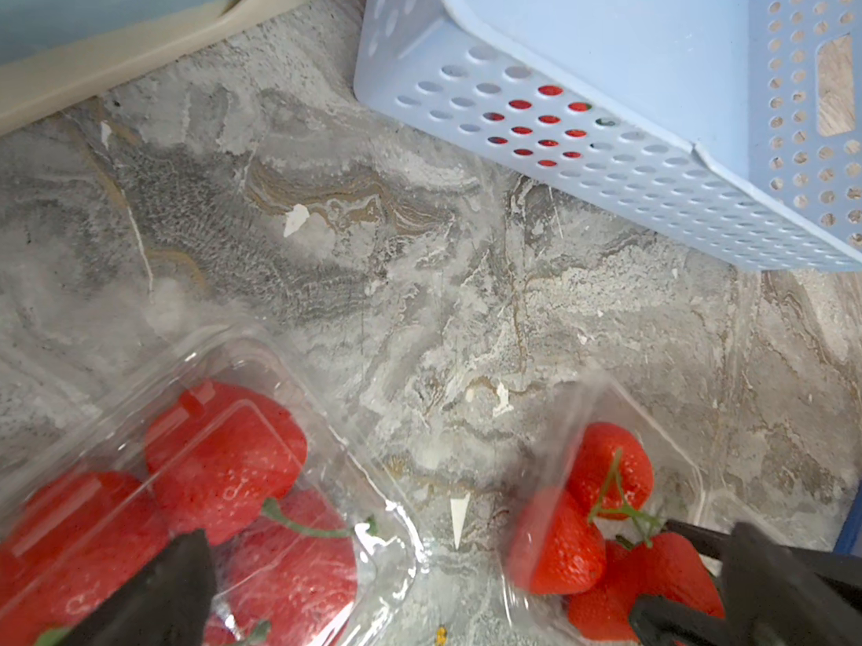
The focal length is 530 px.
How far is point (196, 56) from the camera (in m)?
0.178
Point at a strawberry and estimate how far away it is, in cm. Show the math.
Pixel: (223, 450)
Edge pixels: (175, 405), (261, 508)
Apparent size = sqrt((261 - 175)^2 + (508 - 405)^2) = 134 px
Actual size ≈ 3.4 cm
Distance from the camera = focal length * actual size / apparent size = 530 * 3.4 / 134 = 13.4 cm
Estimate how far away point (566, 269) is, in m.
0.272
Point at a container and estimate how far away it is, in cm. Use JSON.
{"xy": [643, 41], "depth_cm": 32.7}
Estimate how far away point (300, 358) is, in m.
0.189
